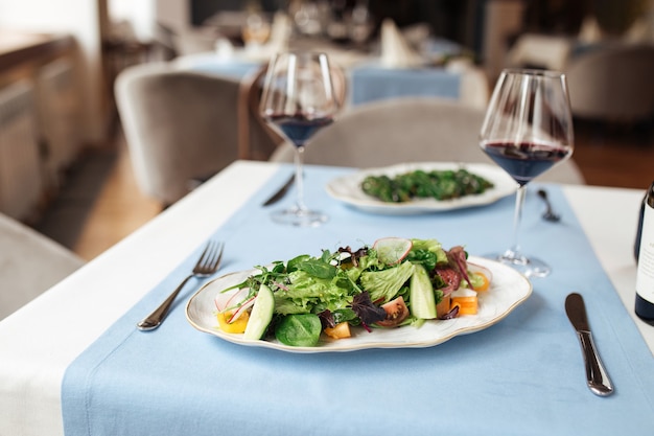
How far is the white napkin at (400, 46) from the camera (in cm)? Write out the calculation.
Opposite edges: (384, 19), (420, 65)
True size: about 30.9 cm
Size in pixels = sqrt((420 - 384)^2 + (65 - 19)^2) = 58 px
Focal length: about 690 px
Distance = focal length * true size / size in pixels = 690 * 30.9 / 58 = 367.6 cm
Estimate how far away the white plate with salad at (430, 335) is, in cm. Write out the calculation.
Opposite edges: (185, 313), (531, 294)
True size: about 35.2 cm
Size in pixels = sqrt((531 - 185)^2 + (313 - 294)^2) = 347 px
Distance = focal length * true size / size in pixels = 690 * 35.2 / 347 = 70.0 cm
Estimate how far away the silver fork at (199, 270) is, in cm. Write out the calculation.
Opposite edges: (224, 243), (148, 331)
True size: about 14.8 cm
Size in pixels = sqrt((224 - 148)^2 + (331 - 243)^2) = 116 px
Distance = focal length * true size / size in pixels = 690 * 14.8 / 116 = 88.0 cm
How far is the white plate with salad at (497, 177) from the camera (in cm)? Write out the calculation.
Opposite edges: (328, 193), (515, 182)
True size: about 33.0 cm
Size in pixels = sqrt((515 - 328)^2 + (193 - 182)^2) = 187 px
Distance = focal length * true size / size in pixels = 690 * 33.0 / 187 = 121.8 cm
